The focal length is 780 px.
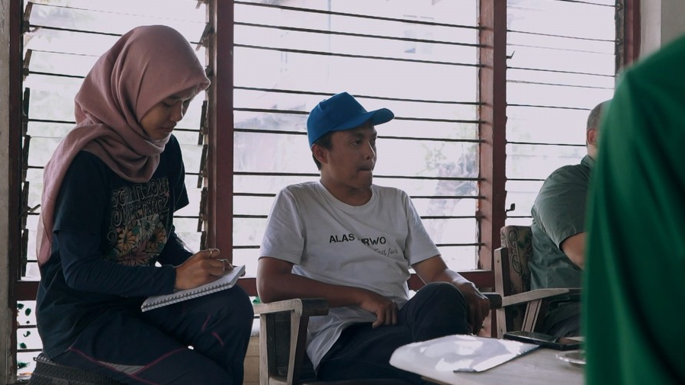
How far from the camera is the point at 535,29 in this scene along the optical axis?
4.43m

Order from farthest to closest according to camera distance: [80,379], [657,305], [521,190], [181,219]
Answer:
[521,190]
[181,219]
[80,379]
[657,305]

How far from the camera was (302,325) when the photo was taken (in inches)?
96.0

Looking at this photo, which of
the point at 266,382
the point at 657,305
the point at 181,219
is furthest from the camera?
the point at 181,219

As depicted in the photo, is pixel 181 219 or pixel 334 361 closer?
pixel 334 361

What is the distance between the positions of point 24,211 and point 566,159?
292 cm

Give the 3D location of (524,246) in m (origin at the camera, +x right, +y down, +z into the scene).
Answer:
(0.76, 0.23, 3.25)

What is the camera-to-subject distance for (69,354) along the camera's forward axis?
207 centimetres

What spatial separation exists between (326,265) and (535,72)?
6.92 feet

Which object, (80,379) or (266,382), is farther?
(266,382)

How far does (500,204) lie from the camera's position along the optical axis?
4.23 m

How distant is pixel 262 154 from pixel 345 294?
48.8 inches

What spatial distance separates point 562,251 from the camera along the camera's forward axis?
308 centimetres

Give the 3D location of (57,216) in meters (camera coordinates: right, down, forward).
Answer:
(-0.77, 0.06, 2.10)

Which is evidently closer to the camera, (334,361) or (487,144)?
(334,361)

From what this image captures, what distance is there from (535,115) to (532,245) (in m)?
1.34

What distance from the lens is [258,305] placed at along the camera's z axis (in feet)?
8.57

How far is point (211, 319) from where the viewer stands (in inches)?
86.6

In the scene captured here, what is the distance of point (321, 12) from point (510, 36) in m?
1.15

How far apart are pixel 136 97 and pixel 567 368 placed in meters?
1.43

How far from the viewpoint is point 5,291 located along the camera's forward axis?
10.4 ft

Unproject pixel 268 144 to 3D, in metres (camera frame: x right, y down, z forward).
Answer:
(-0.36, -0.23, 3.78)

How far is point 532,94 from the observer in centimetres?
440
